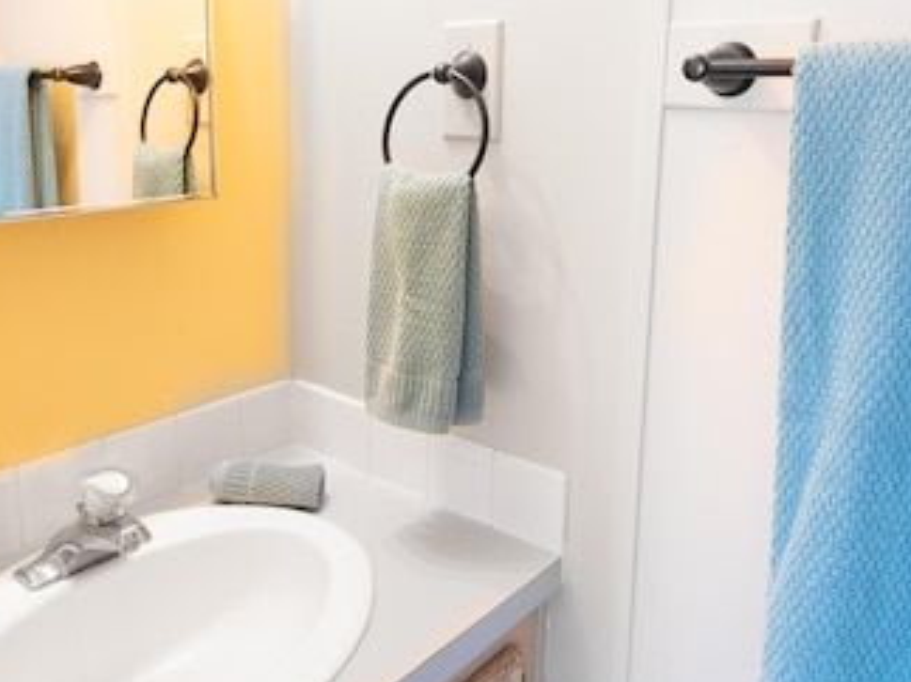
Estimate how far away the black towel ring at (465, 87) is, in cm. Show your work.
Edges: (471, 51), (471, 180)
Actual size ≈ 15.7 cm
Size in the image = 180 - 51 = 129 px
Focal length ≈ 800 px
Distance = focal length * actual size / size in the image = 800 * 15.7 / 129 = 97.4 cm
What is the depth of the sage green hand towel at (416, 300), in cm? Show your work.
Edges: (425, 175), (425, 433)
Actual size ≈ 30.4 cm
Size in the image = 433 - 175 = 258 px
Distance = focal length * actual size / size in the image = 800 * 30.4 / 258 = 94.3 cm
